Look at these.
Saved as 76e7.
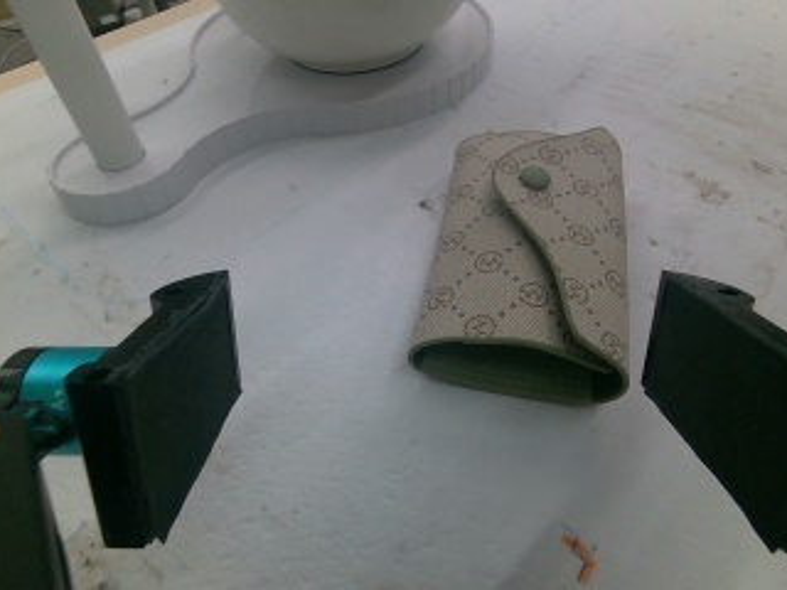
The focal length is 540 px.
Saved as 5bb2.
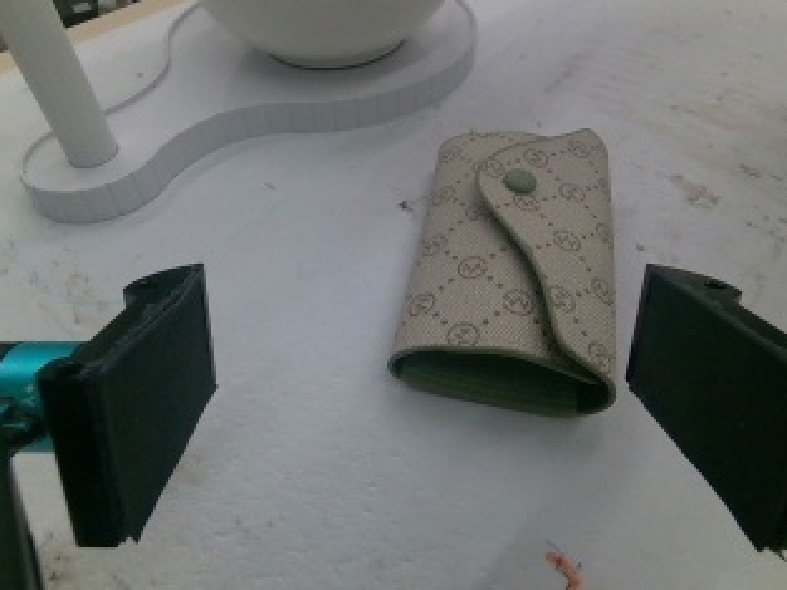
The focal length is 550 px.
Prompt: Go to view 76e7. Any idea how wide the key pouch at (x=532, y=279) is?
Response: My estimate is 59 millimeters.

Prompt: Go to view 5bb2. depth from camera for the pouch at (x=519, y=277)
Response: Approximately 155 millimeters.

